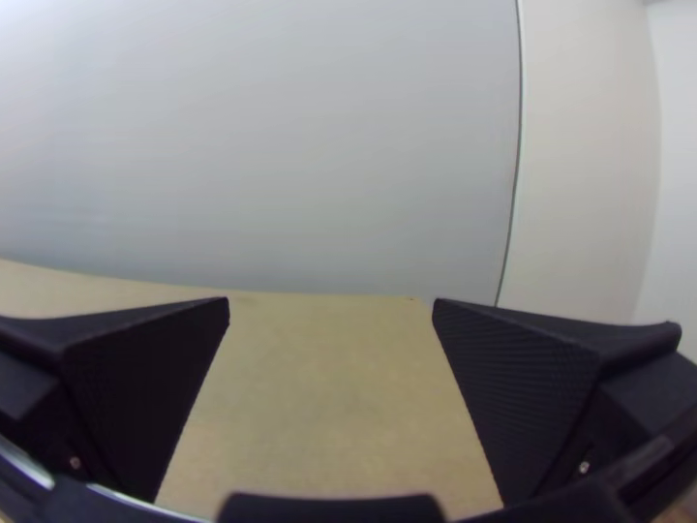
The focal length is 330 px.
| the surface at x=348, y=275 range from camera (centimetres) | 67 |
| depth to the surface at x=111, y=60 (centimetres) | 43 |
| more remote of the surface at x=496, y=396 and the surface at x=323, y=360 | surface at x=323, y=360 |
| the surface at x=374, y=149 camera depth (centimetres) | 61 |
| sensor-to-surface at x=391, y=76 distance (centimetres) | 58 |
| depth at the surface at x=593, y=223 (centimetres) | 64 |
